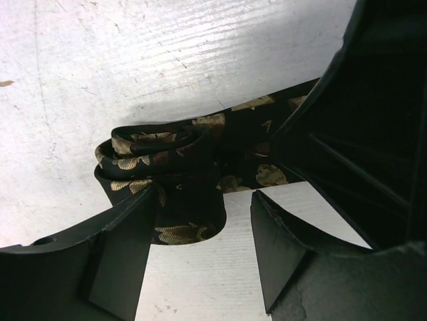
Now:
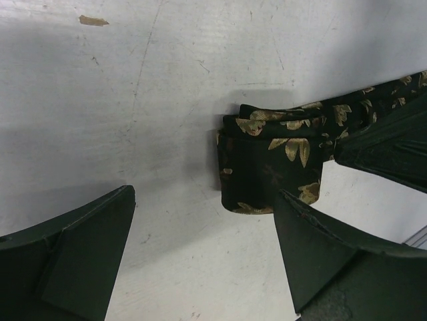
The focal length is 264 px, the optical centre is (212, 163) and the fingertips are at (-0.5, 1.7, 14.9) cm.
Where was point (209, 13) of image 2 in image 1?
[75, 44]
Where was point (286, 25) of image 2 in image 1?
[168, 16]
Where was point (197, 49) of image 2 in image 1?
[77, 78]
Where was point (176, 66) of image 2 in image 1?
[66, 97]
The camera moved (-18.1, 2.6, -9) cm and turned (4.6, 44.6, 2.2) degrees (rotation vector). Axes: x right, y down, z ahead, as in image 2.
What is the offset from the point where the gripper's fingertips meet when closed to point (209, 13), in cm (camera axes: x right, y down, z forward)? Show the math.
Match in image 1: (75, 44)
Lens distortion: small
Corrected for the turn = (75, 44) rotated by (-4.6, -44.6, -2.2) degrees = (-570, -93)
Parallax in x = -570 - 209 = -779 px
Pixels from centre = -570 - 212 = -782 px
Depth = (focal length × move right - pixels from centre × move ahead) / parallax = (264 × (-18.1) - (-782) × (-9)) / (-779) = (-4778.4 - 7038) / (-779) = -11816.4 / (-779) = 15.2 cm
Right of the camera = (x - centre x) × depth / focal length = (209 - 212) × 15.2 / 264 = -0.2 cm
Down from the camera = (y - centre y) × depth / focal length = (13 - 163) × 15.2 / 264 = -8.6 cm
From the fingertips = (right, down, depth) - fingertips = (-0.2, -8.6, 15.2) - (-0.5, 1.7, 14.9) = (0.3, -10.3, 0.3) cm
If I closed now, would that point be between the fingertips? no
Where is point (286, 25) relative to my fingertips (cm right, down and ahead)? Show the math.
Match in image 1: (168, 16)
Lens distortion: small
Corrected for the turn = (168, 16) rotated by (-4.6, -44.6, -2.2) degrees = (-149, -35)
Parallax in x = -149 - 286 = -435 px
Pixels from centre = -149 - 212 = -361 px
Depth = (focal length × move right - pixels from centre × move ahead) / parallax = (264 × (-18.1) - (-361) × (-9)) / (-435) = (-4778.4 - 3249) / (-435) = -8027.4 / (-435) = 18.5 cm
Right of the camera ≈ 5.3 cm
Down from the camera ≈ -9.8 cm
From the fingertips = (right, down, depth) - fingertips = (5.3, -9.8, 18.5) - (-0.5, 1.7, 14.9) = (5.8, -11.5, 3.6) cm
If I closed now, would that point be between the fingertips? no
